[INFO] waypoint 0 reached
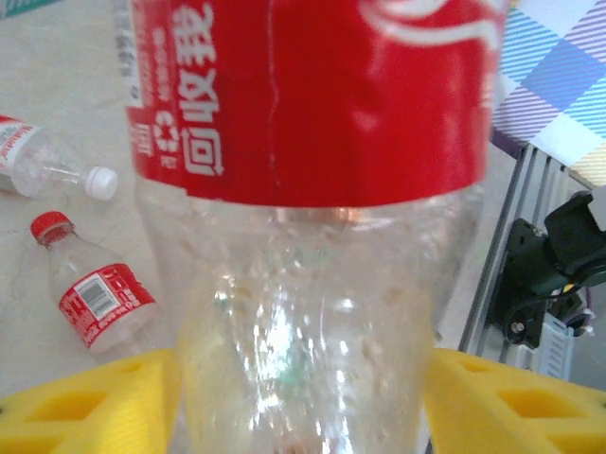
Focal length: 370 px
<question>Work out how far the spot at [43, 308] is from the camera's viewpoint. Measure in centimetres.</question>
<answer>33 centimetres.</answer>
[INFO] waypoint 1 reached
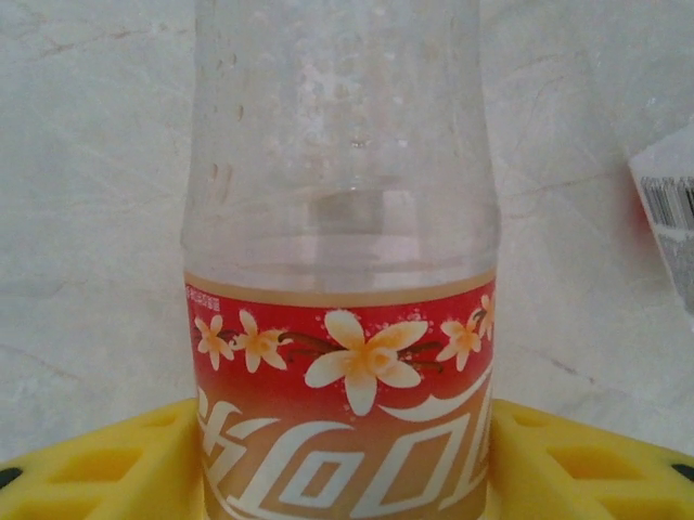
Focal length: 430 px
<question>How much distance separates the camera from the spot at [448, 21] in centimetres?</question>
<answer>11 centimetres.</answer>
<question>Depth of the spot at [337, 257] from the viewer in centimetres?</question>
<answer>6 centimetres.</answer>
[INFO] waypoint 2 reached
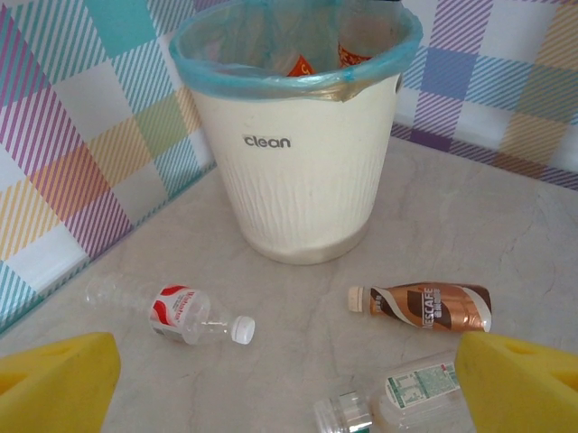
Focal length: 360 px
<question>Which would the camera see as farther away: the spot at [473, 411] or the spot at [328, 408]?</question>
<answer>The spot at [328, 408].</answer>
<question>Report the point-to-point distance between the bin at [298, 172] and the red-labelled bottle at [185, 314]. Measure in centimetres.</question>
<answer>21 centimetres.</answer>
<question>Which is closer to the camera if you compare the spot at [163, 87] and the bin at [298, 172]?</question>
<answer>The bin at [298, 172].</answer>
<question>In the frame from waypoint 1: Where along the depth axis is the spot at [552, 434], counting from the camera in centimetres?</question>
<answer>7 centimetres.</answer>
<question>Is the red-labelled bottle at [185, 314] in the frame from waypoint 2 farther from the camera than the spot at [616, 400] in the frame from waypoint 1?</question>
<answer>Yes.</answer>
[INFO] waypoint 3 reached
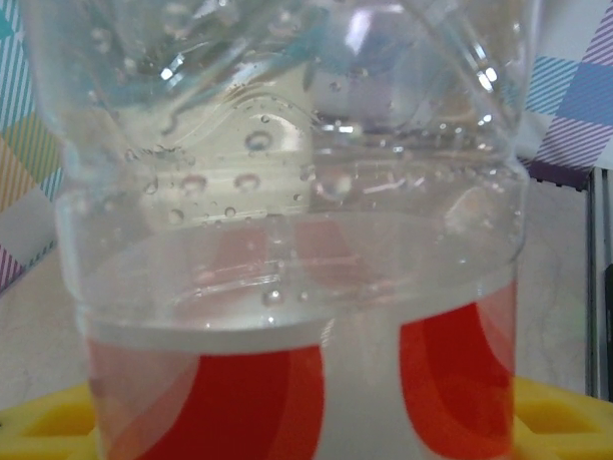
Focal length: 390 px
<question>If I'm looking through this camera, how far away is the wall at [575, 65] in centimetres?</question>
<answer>57 centimetres.</answer>
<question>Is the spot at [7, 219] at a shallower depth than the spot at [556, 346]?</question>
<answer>No.</answer>
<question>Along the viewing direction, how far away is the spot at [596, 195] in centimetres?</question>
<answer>61 centimetres.</answer>
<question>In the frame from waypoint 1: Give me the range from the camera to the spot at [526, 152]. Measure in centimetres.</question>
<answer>12 centimetres.</answer>
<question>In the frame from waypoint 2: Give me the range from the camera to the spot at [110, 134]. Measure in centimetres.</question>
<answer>54 centimetres.</answer>
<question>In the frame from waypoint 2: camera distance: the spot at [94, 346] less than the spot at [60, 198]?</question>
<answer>Yes.</answer>
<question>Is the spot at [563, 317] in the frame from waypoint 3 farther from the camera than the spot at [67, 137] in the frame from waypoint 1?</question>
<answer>Yes.</answer>
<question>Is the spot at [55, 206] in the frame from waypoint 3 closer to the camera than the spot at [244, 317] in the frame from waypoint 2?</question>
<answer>No.</answer>
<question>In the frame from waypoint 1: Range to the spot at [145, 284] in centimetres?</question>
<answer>12 centimetres.</answer>
